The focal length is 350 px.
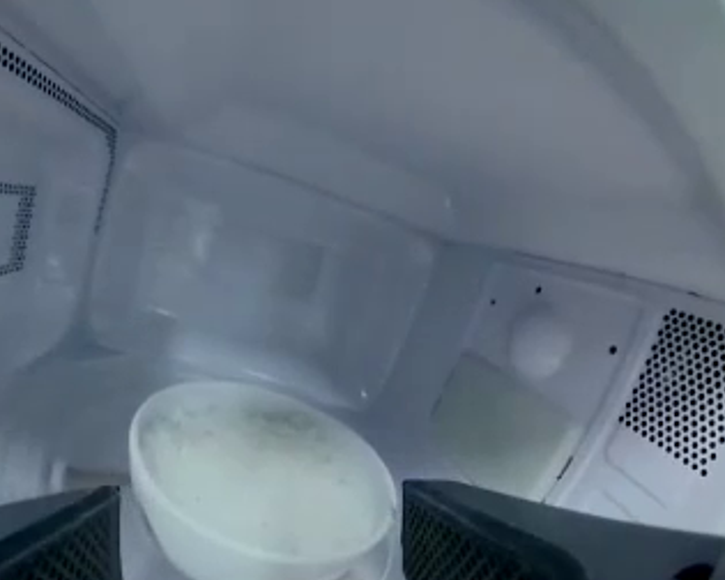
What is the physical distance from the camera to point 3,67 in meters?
0.081

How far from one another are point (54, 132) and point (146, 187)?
0.088 meters

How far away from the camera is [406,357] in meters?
0.309

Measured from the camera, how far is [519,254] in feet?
0.797

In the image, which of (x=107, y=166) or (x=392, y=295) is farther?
(x=392, y=295)

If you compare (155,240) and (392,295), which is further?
(392,295)

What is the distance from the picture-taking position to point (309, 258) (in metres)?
0.274

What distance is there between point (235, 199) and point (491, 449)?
248 millimetres

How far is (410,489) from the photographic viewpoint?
79mm

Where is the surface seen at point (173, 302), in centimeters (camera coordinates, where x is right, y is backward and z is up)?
(-14.4, -24.0, -0.8)

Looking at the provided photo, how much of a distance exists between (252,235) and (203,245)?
1.50 inches

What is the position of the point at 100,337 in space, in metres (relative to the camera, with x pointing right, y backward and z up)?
(-0.196, -0.211, -0.034)

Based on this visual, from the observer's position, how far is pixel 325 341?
0.292 meters

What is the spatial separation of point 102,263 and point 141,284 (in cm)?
3.6

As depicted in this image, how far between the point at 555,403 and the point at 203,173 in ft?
0.896

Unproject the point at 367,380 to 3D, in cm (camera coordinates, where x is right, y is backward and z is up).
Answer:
(0.6, -31.2, -8.2)

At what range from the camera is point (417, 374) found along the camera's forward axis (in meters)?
0.295

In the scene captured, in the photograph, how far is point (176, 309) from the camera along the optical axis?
242 mm

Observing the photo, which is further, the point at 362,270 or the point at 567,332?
the point at 362,270

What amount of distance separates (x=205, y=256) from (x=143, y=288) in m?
0.055

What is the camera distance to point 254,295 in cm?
26.5
